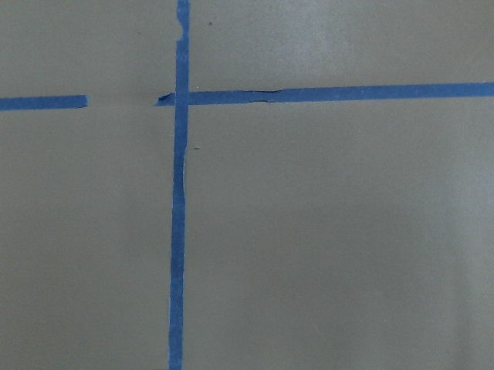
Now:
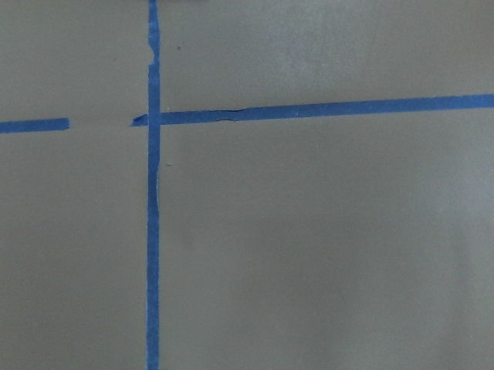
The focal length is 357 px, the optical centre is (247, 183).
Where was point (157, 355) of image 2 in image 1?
[180, 357]
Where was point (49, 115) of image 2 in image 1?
[64, 91]
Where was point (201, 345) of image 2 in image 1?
[230, 346]
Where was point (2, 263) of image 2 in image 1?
[7, 253]
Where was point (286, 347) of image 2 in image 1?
[324, 348]
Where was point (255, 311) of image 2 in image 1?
[290, 309]
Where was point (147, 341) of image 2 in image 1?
[170, 341]
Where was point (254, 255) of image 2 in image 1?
[290, 248]
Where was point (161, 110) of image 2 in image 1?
[190, 89]
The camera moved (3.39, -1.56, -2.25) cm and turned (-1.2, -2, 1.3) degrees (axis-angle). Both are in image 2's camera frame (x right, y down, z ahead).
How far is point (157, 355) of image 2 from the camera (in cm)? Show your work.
Same point in image 1: (180, 357)
Lens distortion: small
With the camera's turn undone = (180, 357) rotated by (1.2, 2, -1.3) degrees = (197, 348)
Shift in x = 197 - 157 = 40 px
Pixels from centre = 197 - 247 = -50 px
Depth = (focal length · move right - pixels from centre · move ahead) / shift = (357 · 3.39 - (-50) · (-2.25)) / 40 = (1210.23 - 112.5) / 40 = 1097.73 / 40 = 27.4 cm
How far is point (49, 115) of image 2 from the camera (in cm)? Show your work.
Same point in image 1: (64, 91)
Lens distortion: small
With the camera's turn undone = (64, 91) rotated by (1.2, 2, -1.3) degrees = (76, 89)
Shift in x = 76 - 49 = 27 px
Pixels from centre = 76 - 247 = -171 px
Depth = (focal length · move right - pixels from centre · move ahead) / shift = (357 · 3.39 - (-171) · (-2.25)) / 27 = (1210.23 - 384.75) / 27 = 825.48 / 27 = 30.6 cm
